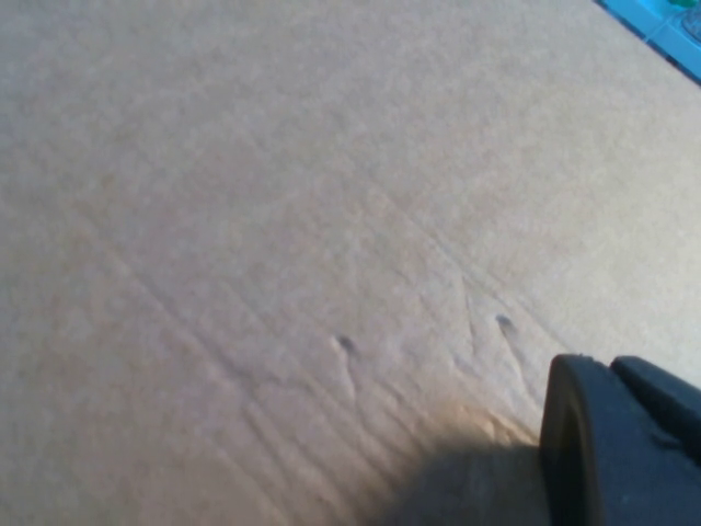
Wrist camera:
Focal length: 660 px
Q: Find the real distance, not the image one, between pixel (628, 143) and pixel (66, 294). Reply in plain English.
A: It comes to 6.7 in.
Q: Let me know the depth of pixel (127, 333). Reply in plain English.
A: Roughly 4.3 in.
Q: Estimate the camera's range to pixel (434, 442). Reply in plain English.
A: Approximately 4.7 in.
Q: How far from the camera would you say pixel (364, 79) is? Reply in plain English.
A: 6.8 in from the camera.
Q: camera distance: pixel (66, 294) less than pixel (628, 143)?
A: yes
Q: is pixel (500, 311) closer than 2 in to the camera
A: no
